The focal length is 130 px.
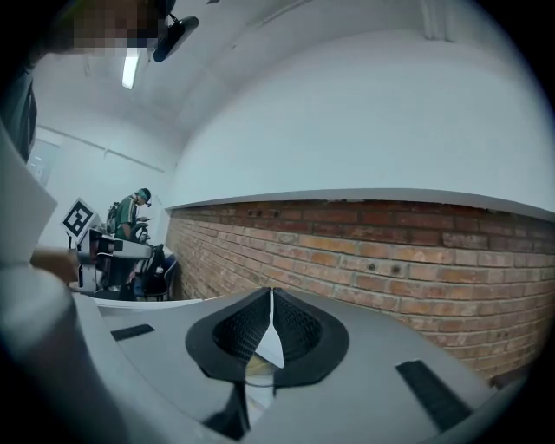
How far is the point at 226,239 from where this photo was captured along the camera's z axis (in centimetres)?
87.2

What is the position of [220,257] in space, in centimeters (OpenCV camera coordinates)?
(-37.7, 24.7, 87.4)

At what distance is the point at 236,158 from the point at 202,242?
775 millimetres

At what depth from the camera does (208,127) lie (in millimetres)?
1390

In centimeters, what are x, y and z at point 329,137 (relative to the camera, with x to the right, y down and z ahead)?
(21.0, -31.9, 41.9)

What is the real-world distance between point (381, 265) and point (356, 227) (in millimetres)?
163

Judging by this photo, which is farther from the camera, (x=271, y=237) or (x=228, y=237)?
(x=228, y=237)

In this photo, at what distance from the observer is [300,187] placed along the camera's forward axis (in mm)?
453

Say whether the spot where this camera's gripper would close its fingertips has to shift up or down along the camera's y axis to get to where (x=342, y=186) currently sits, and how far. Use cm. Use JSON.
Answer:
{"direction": "up", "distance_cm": 16.5}

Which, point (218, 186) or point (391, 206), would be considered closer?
point (391, 206)

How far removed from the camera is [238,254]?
2.536 feet

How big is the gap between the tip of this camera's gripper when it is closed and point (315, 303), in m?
0.04

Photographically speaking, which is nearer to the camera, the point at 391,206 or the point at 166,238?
the point at 391,206

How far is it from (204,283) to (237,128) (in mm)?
1260

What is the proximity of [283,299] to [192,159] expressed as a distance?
6.144ft

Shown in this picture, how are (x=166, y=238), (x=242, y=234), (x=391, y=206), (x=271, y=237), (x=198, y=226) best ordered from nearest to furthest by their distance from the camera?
(x=391, y=206) < (x=271, y=237) < (x=242, y=234) < (x=198, y=226) < (x=166, y=238)

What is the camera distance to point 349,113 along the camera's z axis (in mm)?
383

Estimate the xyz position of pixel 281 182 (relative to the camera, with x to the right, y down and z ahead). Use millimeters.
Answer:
(29, -158, 507)

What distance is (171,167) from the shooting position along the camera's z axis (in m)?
1.98

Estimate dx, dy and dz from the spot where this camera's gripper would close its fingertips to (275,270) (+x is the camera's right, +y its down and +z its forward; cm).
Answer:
(1.3, 17.6, 49.7)

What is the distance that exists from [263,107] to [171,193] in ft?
6.11

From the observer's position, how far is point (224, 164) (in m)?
0.83

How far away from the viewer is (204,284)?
94.0cm

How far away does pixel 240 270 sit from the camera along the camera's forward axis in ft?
2.40

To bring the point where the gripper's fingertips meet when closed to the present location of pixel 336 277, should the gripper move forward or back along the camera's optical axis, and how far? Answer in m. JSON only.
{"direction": "forward", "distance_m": 0.337}

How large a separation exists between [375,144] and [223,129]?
123.6 centimetres

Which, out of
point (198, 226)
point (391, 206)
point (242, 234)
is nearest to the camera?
point (391, 206)
